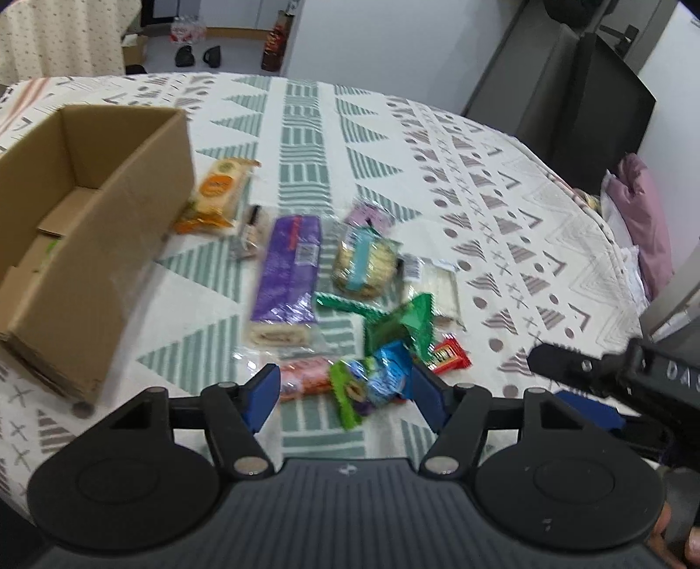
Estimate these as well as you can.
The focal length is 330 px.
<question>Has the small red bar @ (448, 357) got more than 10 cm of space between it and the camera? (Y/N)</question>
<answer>Y.</answer>
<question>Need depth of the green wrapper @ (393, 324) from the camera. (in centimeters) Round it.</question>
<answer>21 cm.</answer>
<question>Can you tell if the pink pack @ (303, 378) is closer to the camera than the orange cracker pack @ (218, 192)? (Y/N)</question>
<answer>Y.</answer>
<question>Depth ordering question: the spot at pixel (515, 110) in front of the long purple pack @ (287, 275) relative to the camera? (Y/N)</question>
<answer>N.</answer>
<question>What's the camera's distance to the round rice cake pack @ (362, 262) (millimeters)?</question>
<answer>253 mm.</answer>
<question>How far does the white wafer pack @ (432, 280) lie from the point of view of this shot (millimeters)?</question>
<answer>267 mm.</answer>
